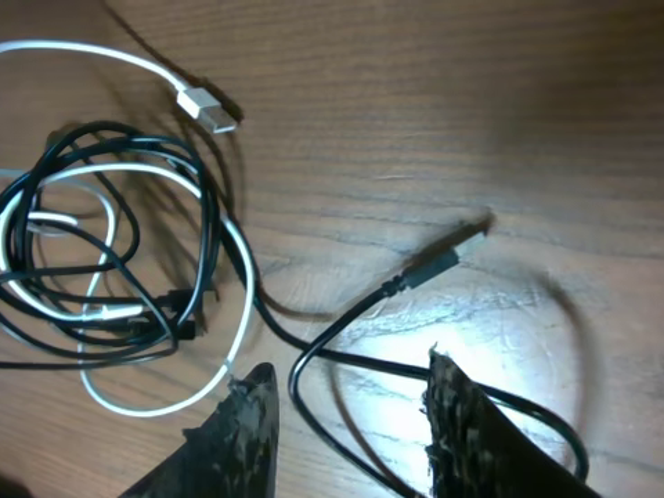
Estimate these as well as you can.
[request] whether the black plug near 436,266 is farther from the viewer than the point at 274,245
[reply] Nope.
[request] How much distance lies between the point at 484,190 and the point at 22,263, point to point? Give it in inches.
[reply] 7.3 inches.
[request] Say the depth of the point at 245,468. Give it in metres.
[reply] 0.070 metres.
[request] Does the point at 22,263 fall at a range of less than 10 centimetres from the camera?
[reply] Nope.
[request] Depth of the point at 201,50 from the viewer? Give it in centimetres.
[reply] 20.1 centimetres.
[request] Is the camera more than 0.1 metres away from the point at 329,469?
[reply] Yep.
